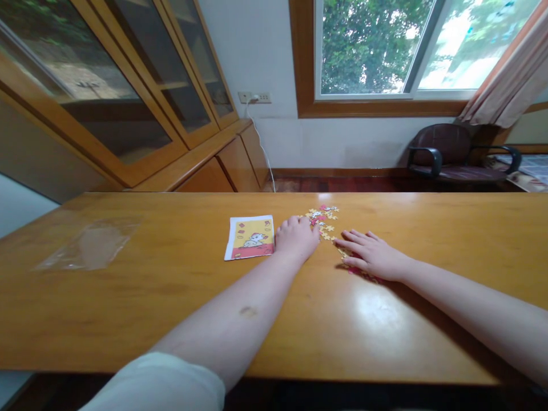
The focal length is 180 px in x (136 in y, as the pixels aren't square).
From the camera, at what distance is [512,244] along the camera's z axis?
0.317 meters

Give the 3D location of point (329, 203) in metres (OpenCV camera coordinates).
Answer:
(0.167, -0.008, 0.514)

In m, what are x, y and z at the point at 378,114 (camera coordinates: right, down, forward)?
(0.842, -0.986, 1.306)

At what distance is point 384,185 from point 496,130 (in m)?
0.995

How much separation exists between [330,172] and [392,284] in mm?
1718

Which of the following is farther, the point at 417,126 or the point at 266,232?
the point at 417,126

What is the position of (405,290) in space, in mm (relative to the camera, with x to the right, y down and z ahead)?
(229, 200, 275)

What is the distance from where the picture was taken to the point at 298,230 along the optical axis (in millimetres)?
368

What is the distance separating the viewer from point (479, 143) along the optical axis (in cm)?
116.6

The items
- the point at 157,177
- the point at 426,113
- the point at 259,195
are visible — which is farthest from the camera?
the point at 426,113

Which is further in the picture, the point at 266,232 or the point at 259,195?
the point at 259,195

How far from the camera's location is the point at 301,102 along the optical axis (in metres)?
1.358

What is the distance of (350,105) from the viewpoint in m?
1.310

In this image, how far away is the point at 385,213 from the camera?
44.6 centimetres

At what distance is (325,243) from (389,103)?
1614 mm

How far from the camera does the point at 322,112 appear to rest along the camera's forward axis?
1.398 metres

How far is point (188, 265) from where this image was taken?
0.415 metres

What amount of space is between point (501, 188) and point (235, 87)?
2.362 m

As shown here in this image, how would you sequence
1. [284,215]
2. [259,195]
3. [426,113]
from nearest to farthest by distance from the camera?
[284,215] < [259,195] < [426,113]

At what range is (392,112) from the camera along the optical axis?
1278 millimetres

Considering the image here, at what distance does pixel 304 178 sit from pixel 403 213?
1.501 meters

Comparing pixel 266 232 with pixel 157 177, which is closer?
pixel 266 232

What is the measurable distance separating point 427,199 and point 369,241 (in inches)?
12.66
